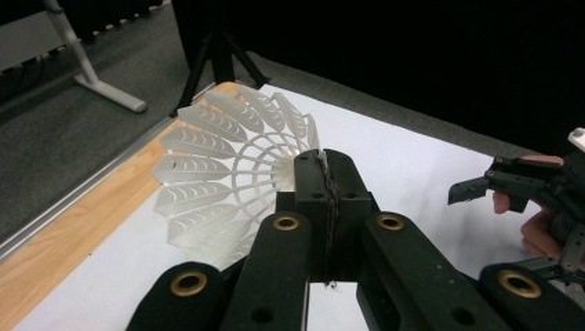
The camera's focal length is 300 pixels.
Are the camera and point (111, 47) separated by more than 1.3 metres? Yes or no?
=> Yes.
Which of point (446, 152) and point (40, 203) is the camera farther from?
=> Point (40, 203).
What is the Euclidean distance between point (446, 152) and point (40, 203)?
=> Approximately 1.38 metres.
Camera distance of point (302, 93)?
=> Approximately 1.54 metres.
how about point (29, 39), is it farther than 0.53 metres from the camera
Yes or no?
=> Yes.
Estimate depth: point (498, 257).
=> Approximately 0.36 metres.
